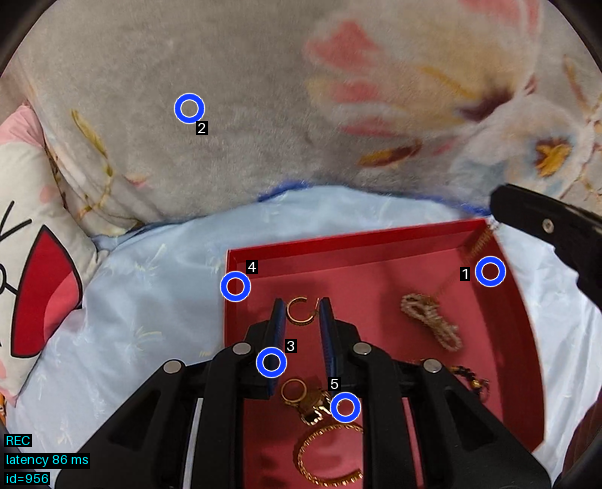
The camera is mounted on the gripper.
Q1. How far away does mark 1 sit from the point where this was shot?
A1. About 6.7 inches.

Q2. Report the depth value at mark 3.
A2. About 2.9 inches.

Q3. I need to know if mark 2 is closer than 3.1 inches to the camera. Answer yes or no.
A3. No.

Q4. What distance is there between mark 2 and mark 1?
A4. About 12.0 inches.

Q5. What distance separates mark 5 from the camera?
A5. About 5.6 inches.

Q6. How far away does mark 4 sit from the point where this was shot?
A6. About 6.6 inches.

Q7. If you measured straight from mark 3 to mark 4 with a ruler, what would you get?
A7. About 4.1 inches.

